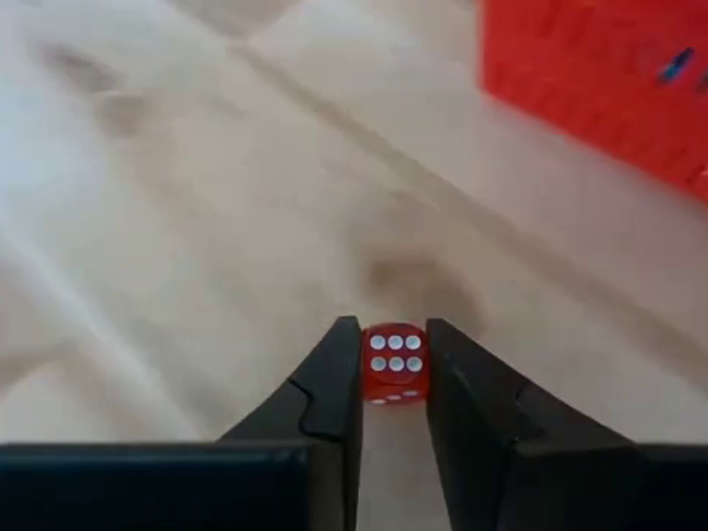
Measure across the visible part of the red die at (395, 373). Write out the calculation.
Physical size: about 1.7 cm
Opposite edges: (393, 324), (397, 403)
Size in the image = sqrt((397 - 393)^2 + (403 - 324)^2) = 79 px
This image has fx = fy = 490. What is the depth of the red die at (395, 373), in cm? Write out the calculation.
Depth = focal length * physical size / size in the image = 490 * 1.7 / 79 = 10.5 cm
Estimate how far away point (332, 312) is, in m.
0.122
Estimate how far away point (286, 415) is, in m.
0.066
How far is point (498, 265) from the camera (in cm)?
12.7
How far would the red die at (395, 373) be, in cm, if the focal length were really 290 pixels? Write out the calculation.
Depth = focal length * physical size / size in the image = 290 * 1.7 / 79 = 6.2 cm
